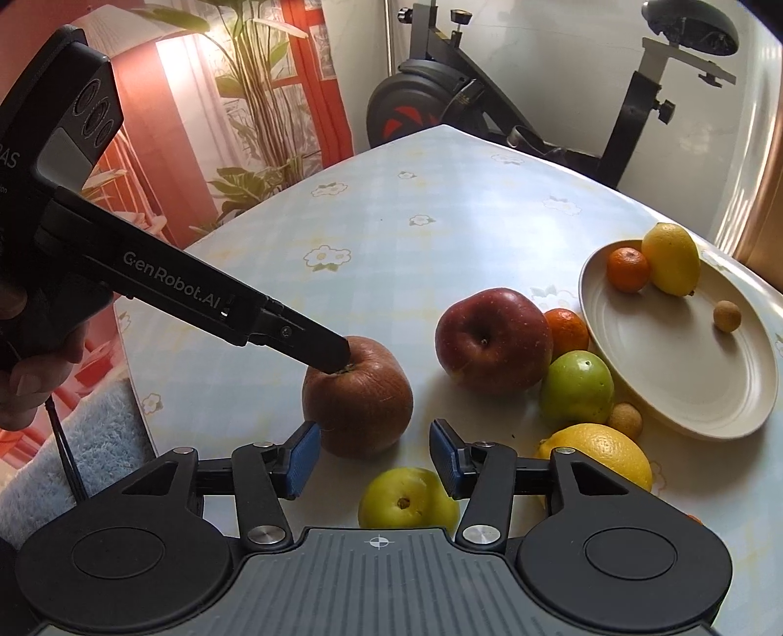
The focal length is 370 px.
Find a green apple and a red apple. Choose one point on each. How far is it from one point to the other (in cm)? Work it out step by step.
Green apple: pixel (403, 497), depth ≈ 15.1 cm
Red apple: pixel (493, 338), depth ≈ 18.5 cm
Offset in the image plane ≈ 8.6 cm
Depth offset = 18.5 - 15.1 = 3.4 cm
Straight-line distance = √(offset in the image plane² + depth offset²) = √(8.6² + 3.4²) = 9.2 cm
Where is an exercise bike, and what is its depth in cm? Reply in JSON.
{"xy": [439, 84], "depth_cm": 78.2}
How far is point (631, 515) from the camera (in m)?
0.054
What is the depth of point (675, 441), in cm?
17.2
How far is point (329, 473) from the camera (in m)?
0.203
